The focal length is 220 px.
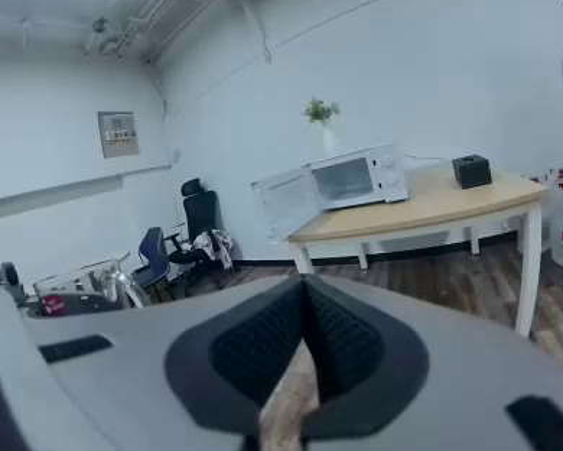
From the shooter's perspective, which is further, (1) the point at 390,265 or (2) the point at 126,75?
(2) the point at 126,75

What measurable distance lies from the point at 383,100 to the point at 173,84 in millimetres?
2729

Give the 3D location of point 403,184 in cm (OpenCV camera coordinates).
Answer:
(50.1, -15.1, 80.3)

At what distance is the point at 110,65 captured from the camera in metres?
1.99

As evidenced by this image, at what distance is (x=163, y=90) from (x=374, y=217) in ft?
10.92

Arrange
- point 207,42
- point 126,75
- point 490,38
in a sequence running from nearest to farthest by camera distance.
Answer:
point 490,38 < point 207,42 < point 126,75

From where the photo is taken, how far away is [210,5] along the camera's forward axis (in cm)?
168.4

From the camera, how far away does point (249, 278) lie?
2489mm

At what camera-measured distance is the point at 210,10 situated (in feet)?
5.82

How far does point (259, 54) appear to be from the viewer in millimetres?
1713

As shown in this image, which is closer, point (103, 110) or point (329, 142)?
point (329, 142)

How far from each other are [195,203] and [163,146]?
979mm

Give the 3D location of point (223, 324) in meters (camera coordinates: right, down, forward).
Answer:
(-0.020, 0.034, 0.073)

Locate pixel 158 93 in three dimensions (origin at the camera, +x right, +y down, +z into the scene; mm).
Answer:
(-1867, -1808, 2583)

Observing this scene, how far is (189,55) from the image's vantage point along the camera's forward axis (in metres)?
2.16

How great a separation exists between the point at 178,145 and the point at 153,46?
1.51 m

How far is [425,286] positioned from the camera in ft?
4.50

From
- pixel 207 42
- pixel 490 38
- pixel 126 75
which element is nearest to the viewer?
pixel 490 38

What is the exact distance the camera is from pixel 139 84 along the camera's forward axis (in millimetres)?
2355

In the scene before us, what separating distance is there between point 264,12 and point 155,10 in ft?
4.33

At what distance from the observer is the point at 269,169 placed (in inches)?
82.71

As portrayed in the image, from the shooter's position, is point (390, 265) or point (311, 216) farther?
point (390, 265)

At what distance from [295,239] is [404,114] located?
1273mm
